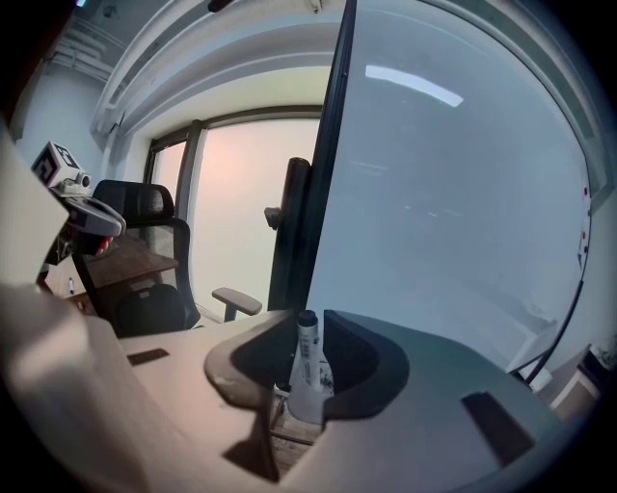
Please determine how far apart the dark cap at [308, 317] and the point at [263, 133] are. approximately 1.136 m
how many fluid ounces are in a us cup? 8 fluid ounces
Which is nearer to the camera, would you say: the point at [309, 116] or the point at [415, 180]? the point at [415, 180]
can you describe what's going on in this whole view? it's a wide fisheye view of an indoor room, with a gripper in the foreground and a white marker-like object upright between its dark jaws. a big whiteboard fills much of the right side, and there's a dark office chair by a bright window on the left. another device with a black and white square pattern on it sticks in at the far left.
how far away is the dark cap at [308, 317] from the camera in this shot approximately 0.098 m
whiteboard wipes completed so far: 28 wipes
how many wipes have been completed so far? 28 wipes
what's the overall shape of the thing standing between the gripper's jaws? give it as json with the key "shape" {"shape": "cylinder"}
Tell me whether the point at [197, 228] is closer to the camera than the point at [359, 190]. Reply YES or NO. NO
